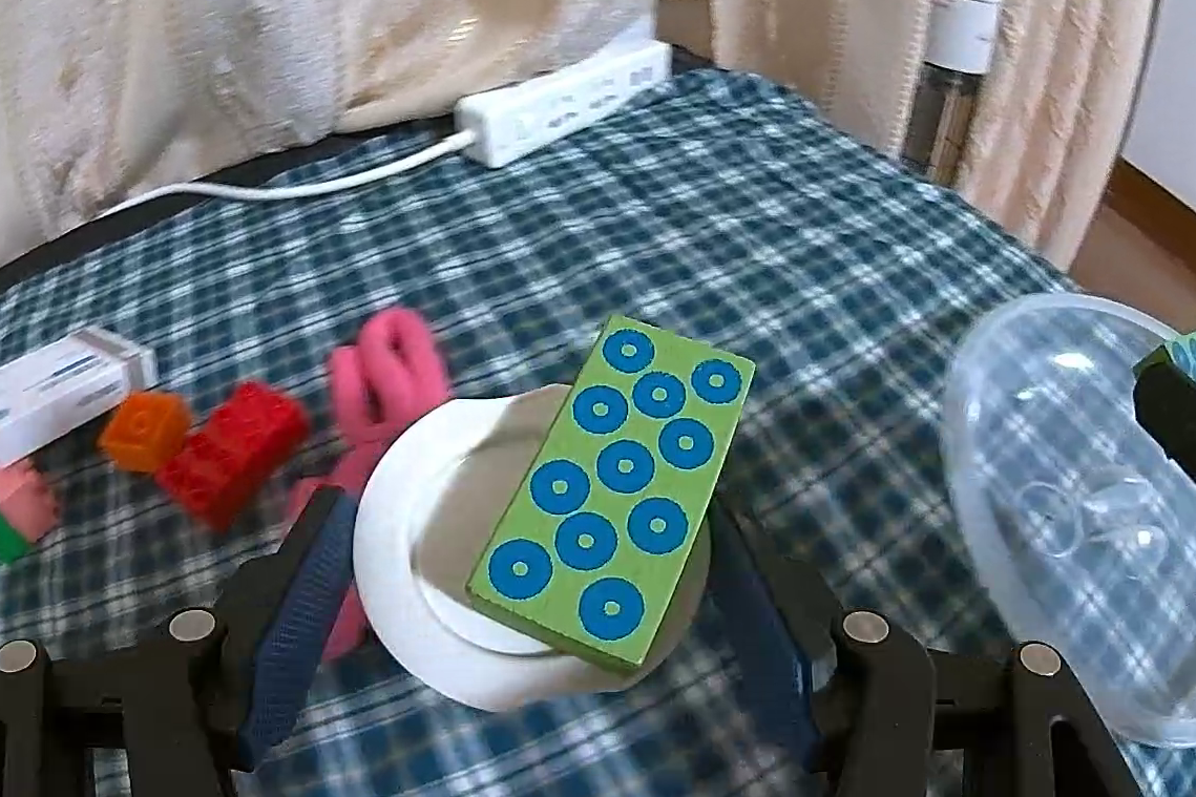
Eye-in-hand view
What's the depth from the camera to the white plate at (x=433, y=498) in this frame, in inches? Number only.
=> 4.6
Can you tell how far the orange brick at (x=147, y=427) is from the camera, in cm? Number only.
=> 24.5
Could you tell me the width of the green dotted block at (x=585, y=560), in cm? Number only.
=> 2.9
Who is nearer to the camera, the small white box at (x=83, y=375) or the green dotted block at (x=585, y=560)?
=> green dotted block
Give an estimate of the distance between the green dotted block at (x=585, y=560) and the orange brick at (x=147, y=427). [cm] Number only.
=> 22.9
